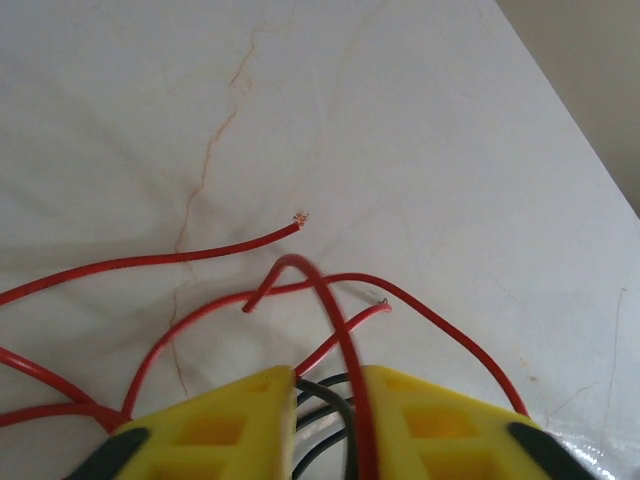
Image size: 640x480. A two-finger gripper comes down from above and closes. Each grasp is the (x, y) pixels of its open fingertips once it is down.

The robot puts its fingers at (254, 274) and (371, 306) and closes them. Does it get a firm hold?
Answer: Yes

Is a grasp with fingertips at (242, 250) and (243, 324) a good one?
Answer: No

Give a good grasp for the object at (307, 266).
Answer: [[302, 234], [331, 330]]

